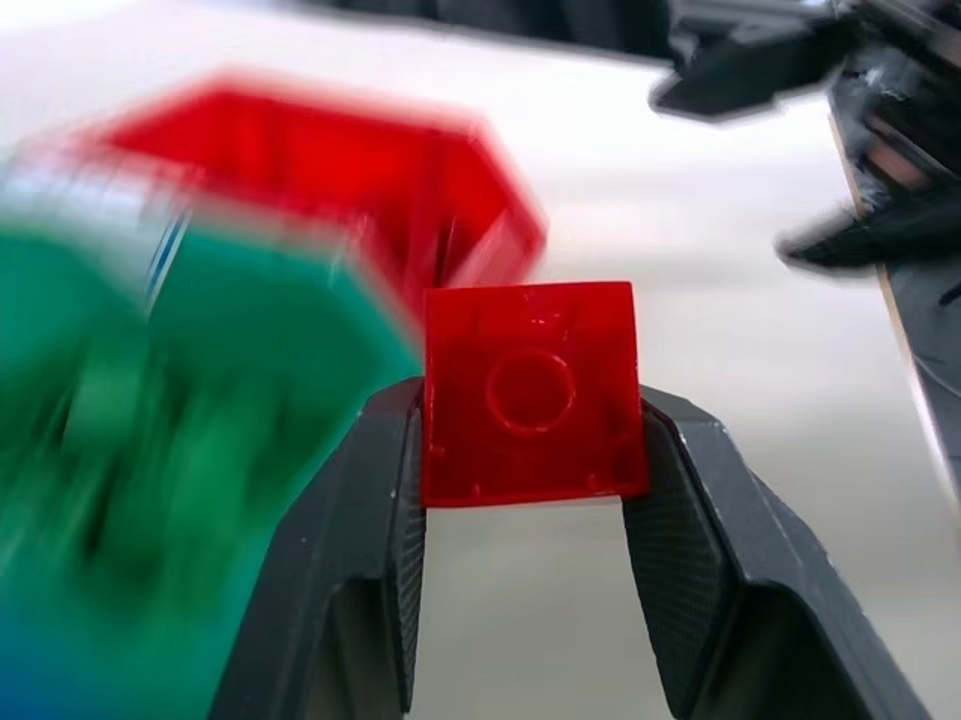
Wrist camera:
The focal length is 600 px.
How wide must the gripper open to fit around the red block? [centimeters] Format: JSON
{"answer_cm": 3.3}
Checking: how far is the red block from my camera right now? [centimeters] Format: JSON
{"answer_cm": 9.3}
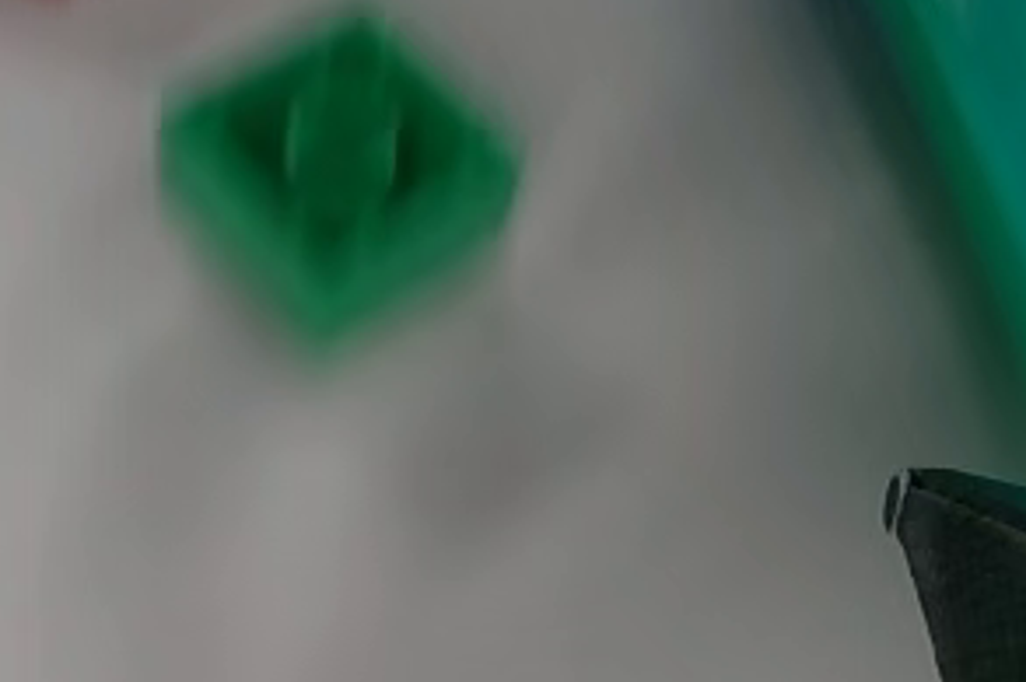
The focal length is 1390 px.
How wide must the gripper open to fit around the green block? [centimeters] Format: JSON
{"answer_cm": 4.1}
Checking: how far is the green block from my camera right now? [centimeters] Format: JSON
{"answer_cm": 18.9}
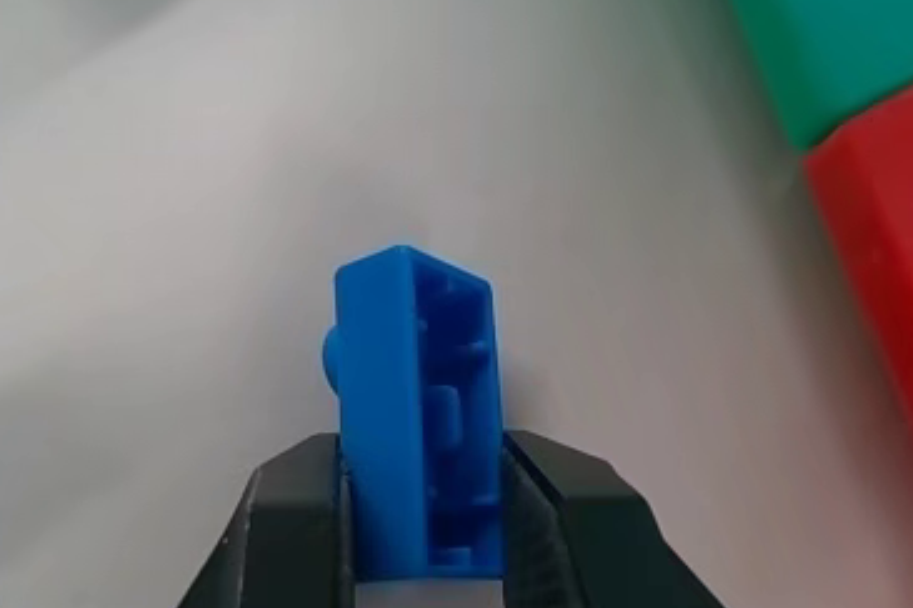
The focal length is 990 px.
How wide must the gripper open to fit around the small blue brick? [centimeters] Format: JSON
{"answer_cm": 1.6}
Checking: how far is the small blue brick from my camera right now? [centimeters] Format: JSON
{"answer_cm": 9.5}
